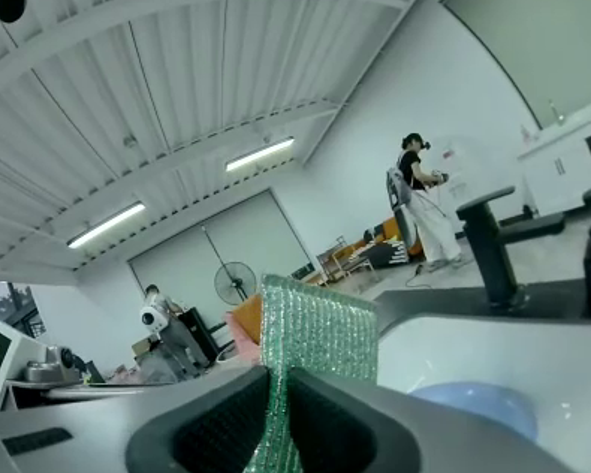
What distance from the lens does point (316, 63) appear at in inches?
96.50

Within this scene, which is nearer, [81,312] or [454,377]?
[454,377]

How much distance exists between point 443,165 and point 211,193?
3895 mm

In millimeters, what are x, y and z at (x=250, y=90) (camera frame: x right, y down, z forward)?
(-484, -1676, 2345)

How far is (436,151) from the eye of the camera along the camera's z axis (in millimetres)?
2579

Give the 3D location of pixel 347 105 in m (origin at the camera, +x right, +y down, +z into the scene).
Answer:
(0.858, -2.116, 3.412)

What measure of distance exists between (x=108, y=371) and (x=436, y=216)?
5.765 meters

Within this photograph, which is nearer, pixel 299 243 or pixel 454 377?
pixel 454 377

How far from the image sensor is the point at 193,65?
162.1 cm

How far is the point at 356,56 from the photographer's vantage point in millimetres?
2622

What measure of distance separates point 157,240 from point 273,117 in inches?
119.24

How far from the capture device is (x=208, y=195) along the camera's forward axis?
14.013ft

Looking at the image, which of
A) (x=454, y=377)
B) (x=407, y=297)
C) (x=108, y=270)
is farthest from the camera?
(x=108, y=270)

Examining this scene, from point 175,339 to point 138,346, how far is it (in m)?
1.143

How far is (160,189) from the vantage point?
3070 mm

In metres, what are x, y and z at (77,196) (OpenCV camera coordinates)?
(-2.504, -0.529, 1.952)

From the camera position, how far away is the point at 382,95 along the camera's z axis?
2.840m

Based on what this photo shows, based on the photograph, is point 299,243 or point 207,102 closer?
point 207,102

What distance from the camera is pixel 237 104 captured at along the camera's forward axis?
2434mm

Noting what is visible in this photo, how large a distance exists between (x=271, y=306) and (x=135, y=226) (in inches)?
174.36

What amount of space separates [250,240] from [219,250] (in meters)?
0.655

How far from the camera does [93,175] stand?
191.6 cm

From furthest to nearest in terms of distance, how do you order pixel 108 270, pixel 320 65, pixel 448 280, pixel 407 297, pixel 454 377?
pixel 108 270, pixel 320 65, pixel 448 280, pixel 407 297, pixel 454 377
